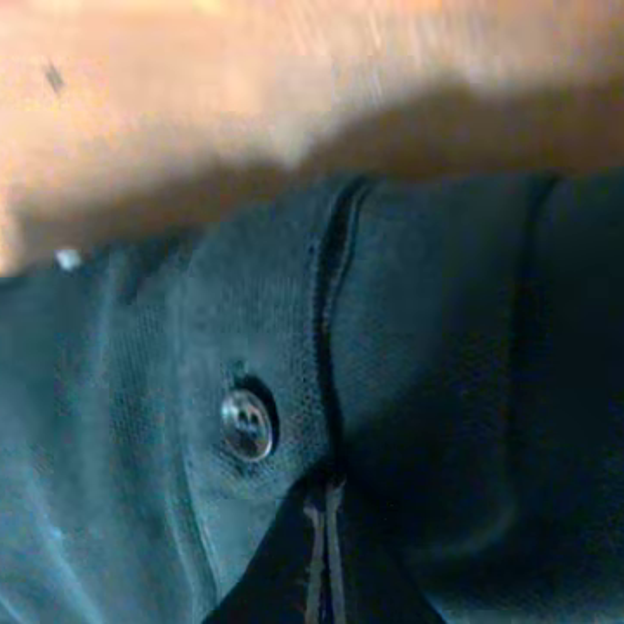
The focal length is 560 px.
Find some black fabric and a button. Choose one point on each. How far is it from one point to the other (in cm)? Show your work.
Black fabric: pixel (494, 330), depth ~ 8.6 cm
Button: pixel (245, 413), depth ~ 9.4 cm
Gap in the image plane ~ 4.2 cm
Depth gap = 9.4 - 8.6 = 0.8 cm
Straight-line distance = sqrt(gap in the image plane**2 + depth gap**2) = sqrt(4.2**2 + 0.8**2) = 4.3 cm
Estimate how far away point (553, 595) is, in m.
0.088
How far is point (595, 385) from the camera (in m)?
0.085
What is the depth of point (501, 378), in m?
0.086
